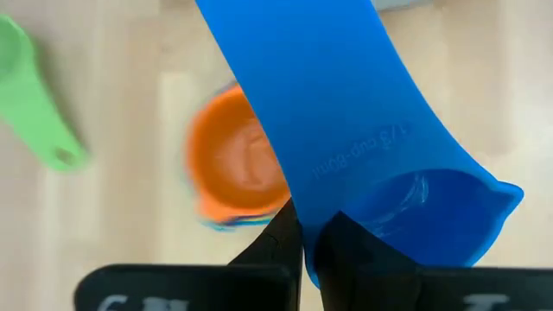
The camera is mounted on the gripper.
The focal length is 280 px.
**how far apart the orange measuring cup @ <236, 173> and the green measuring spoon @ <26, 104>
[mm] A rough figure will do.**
around 173 mm

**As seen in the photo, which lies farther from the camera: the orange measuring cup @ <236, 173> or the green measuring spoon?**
the green measuring spoon

